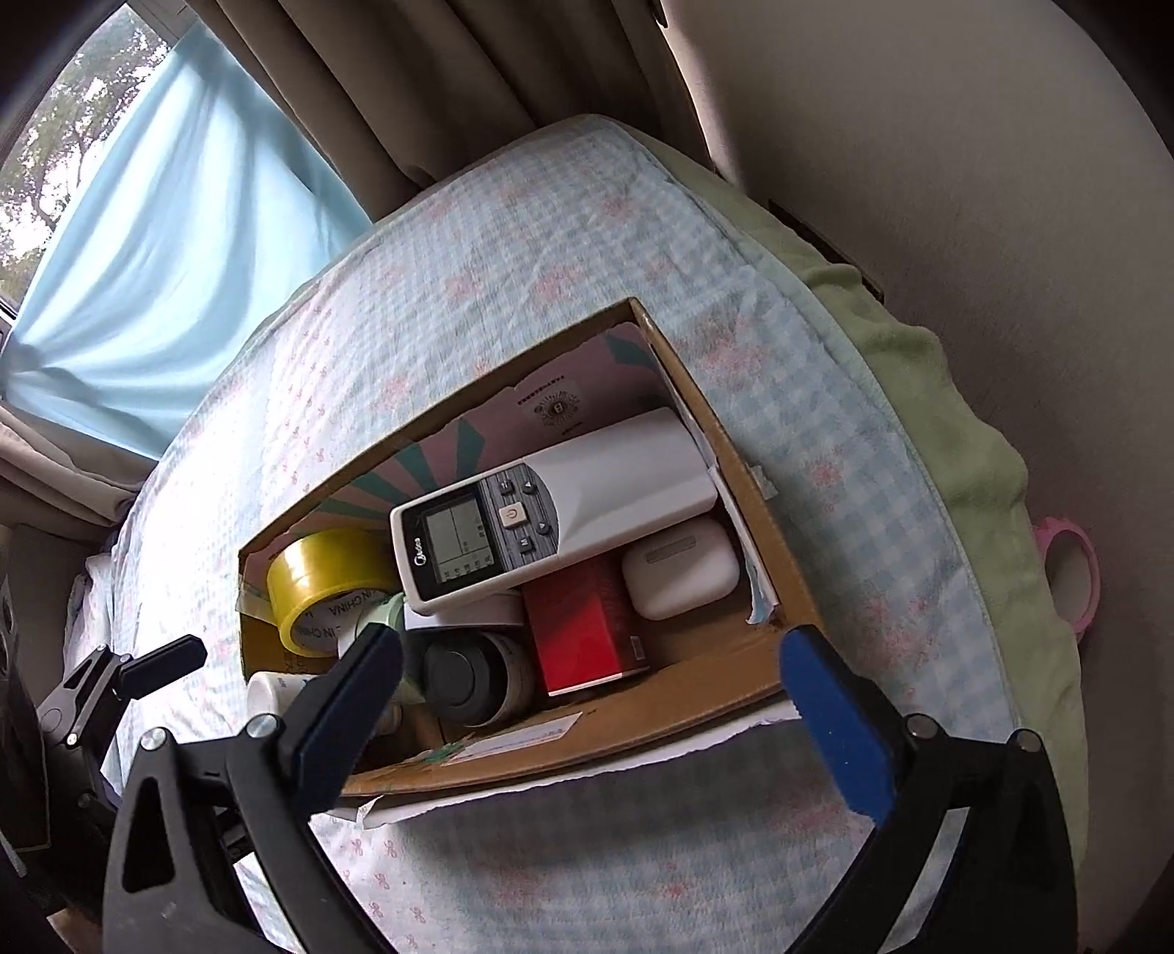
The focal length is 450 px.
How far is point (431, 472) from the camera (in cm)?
24.3
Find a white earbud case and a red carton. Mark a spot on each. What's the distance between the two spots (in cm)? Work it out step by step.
White earbud case: at (679, 565), depth ≈ 21.9 cm
Red carton: at (582, 622), depth ≈ 20.7 cm
Offset in the image plane ≈ 5.4 cm
Depth offset = 21.9 - 20.7 = 1.2 cm
Straight-line distance = √(offset in the image plane² + depth offset²) = √(5.4² + 1.2²) = 5.5 cm
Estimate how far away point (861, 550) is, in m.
0.204
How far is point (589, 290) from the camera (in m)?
0.333
